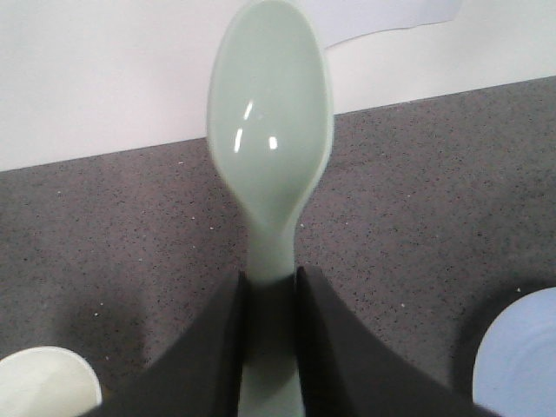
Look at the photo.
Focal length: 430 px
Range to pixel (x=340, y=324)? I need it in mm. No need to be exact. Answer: 87 mm
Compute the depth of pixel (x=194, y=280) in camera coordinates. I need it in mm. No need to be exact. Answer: 418 mm
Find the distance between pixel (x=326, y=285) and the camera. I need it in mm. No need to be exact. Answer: 107 mm
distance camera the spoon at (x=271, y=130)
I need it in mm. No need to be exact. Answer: 130 mm
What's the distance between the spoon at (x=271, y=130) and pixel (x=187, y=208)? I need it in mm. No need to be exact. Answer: 349 mm
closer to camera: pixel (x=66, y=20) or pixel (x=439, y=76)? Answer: Pixel (x=66, y=20)
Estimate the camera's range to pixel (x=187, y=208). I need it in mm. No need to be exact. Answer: 465 mm
